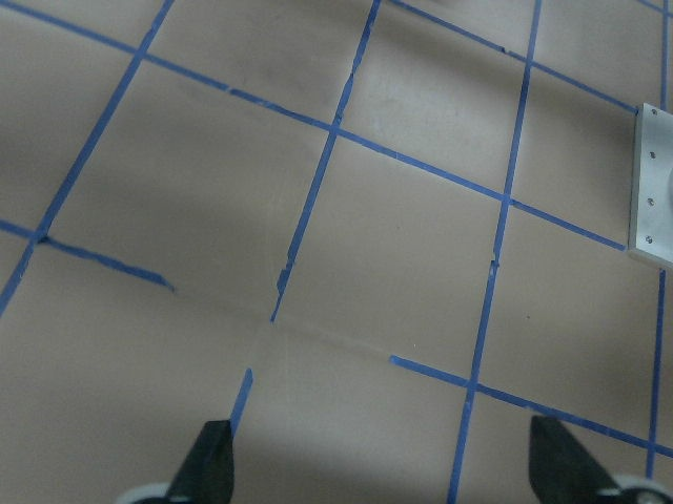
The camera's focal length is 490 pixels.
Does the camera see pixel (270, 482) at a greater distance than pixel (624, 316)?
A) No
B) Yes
A)
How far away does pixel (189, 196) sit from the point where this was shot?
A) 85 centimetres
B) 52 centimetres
B)
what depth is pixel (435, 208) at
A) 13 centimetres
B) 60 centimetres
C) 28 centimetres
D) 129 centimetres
B)
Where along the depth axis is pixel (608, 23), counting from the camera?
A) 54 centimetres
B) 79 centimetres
B)
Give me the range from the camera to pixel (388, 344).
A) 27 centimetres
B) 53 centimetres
B)
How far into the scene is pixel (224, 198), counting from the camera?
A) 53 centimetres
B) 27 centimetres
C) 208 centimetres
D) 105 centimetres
A)
